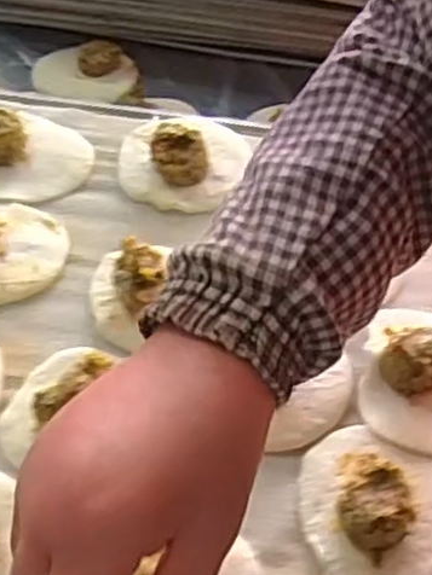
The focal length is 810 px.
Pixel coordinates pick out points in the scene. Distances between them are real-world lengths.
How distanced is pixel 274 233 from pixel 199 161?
0.890 feet

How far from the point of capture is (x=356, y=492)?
1.355ft

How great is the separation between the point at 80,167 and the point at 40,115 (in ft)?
0.202

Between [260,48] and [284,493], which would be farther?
[260,48]

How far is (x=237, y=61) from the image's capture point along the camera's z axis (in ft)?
2.723

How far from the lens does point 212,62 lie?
833mm

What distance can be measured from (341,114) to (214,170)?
254 mm

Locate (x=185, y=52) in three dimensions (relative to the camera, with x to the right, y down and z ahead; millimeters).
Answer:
(-30, -242, 838)

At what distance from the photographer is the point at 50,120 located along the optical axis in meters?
0.619

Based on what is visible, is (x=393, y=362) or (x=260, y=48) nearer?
(x=393, y=362)

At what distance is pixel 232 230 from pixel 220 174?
27.9 cm

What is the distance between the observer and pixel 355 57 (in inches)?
13.83

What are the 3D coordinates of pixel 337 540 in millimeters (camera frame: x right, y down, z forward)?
(63, 131, 417)

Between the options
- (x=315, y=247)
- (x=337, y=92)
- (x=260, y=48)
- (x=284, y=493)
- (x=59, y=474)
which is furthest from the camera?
(x=260, y=48)

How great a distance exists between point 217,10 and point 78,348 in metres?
0.435

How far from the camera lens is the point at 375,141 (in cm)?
32.8

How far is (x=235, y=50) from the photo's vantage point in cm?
82.2

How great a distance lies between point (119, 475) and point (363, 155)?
0.157 metres

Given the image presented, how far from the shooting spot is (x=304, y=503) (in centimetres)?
43.6

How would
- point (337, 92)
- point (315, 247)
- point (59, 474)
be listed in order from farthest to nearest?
point (337, 92)
point (315, 247)
point (59, 474)

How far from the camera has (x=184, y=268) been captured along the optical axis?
316mm

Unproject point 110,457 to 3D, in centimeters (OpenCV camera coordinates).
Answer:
(-3.4, 5.5, 26.8)

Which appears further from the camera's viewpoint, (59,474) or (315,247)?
(315,247)
